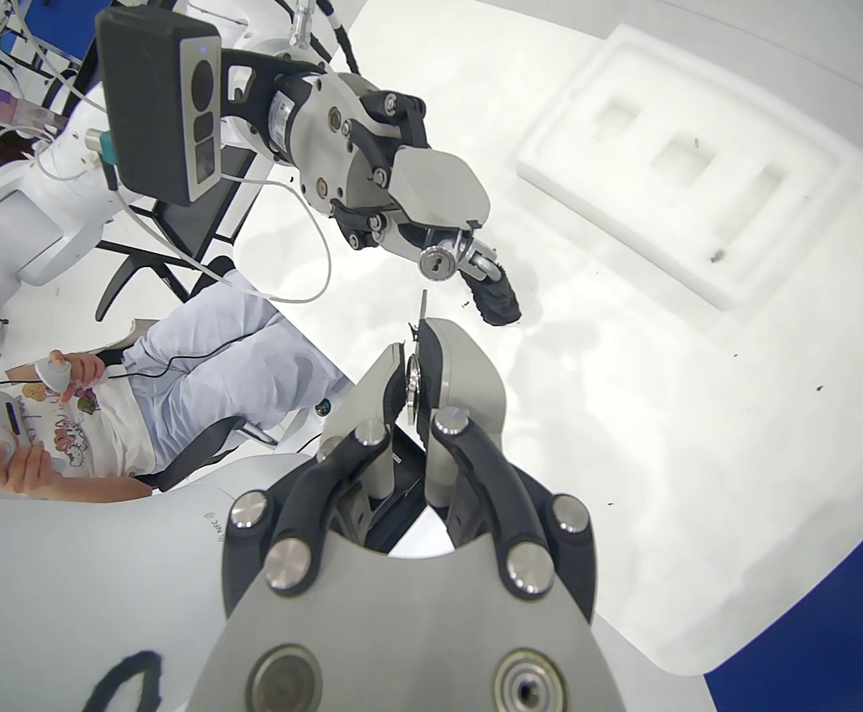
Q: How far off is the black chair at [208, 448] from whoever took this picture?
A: approx. 0.659 m
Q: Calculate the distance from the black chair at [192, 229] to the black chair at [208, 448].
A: approx. 0.764 m
